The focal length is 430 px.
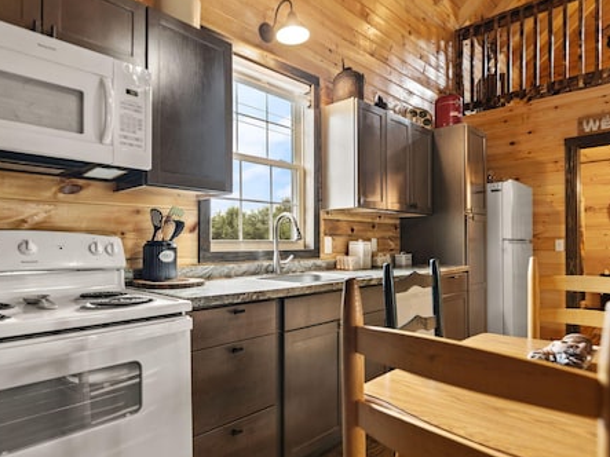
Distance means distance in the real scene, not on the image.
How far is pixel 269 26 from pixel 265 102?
1.60 feet

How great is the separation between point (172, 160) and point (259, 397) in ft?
3.75

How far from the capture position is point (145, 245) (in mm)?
1997

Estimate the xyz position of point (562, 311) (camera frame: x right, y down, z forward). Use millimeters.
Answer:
(1059, 347, 1791)

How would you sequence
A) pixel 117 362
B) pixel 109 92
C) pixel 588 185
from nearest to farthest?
pixel 117 362 → pixel 109 92 → pixel 588 185

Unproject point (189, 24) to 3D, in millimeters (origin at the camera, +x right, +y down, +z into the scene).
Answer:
(-574, -1003, 2127)

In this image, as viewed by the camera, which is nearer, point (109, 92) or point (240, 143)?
point (109, 92)

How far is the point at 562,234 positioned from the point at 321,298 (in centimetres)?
340

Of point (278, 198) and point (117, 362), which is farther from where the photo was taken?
point (278, 198)

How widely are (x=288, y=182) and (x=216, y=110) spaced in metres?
1.16

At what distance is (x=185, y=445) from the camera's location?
1435 millimetres

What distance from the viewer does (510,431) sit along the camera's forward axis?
2.73ft

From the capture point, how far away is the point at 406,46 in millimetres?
4484

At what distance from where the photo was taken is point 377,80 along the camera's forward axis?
13.3 feet

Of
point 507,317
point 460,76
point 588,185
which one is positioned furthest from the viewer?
point 588,185

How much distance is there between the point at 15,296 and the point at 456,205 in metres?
3.47

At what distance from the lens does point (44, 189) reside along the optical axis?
1.84m

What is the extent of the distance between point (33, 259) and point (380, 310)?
73.4 inches

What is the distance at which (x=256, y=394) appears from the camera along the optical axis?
1.84 m

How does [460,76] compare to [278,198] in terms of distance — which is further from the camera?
[460,76]

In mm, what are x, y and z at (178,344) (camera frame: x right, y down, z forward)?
(-440, 404, 1445)

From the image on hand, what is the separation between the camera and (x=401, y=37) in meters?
4.40

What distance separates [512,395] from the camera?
0.54 meters
